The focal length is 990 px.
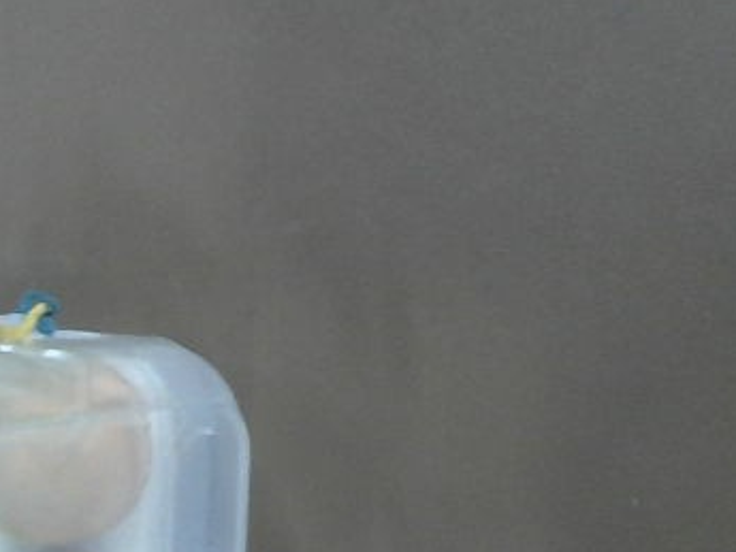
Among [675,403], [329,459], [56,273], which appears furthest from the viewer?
[56,273]

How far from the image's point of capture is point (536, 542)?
240 millimetres

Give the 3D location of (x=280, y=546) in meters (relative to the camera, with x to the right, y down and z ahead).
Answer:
(-0.023, 0.070, 0.258)

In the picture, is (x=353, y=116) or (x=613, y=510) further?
(x=353, y=116)

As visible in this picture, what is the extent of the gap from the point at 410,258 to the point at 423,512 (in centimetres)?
6.3

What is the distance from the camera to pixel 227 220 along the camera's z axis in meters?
0.27

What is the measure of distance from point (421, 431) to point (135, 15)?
141 mm

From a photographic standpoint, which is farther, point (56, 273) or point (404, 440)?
point (56, 273)

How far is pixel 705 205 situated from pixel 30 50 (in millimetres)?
193

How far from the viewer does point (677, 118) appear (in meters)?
0.23

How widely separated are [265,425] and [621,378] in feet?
0.30

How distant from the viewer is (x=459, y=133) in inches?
9.77

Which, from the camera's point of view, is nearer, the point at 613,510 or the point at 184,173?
the point at 613,510

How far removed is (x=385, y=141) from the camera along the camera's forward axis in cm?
25.4

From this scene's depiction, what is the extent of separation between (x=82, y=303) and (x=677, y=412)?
0.526 ft

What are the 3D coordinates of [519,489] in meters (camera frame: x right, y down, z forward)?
(0.036, 0.051, 0.241)

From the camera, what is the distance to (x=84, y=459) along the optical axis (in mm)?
235

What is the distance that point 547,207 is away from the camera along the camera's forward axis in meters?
0.24

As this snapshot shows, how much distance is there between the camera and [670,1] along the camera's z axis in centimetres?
23.4

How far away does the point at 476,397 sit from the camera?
0.24 metres

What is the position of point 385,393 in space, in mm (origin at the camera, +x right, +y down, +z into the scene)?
(4, 29, 251)

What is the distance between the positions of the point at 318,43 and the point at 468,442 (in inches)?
4.34

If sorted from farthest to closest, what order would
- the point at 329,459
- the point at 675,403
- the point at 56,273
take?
the point at 56,273 → the point at 329,459 → the point at 675,403
